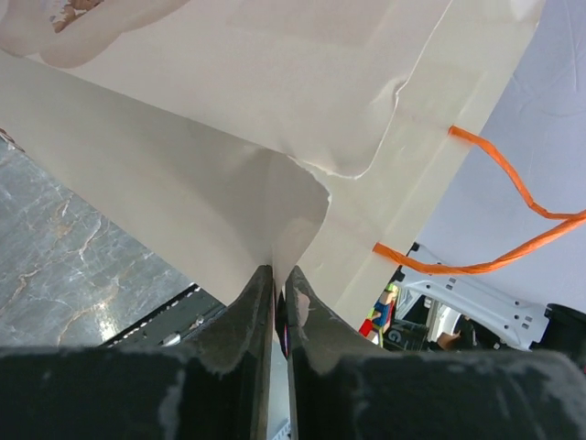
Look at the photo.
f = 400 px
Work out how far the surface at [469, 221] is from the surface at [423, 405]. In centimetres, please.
86

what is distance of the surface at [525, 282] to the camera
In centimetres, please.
79

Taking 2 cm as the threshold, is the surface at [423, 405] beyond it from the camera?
Yep

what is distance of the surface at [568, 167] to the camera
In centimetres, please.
66

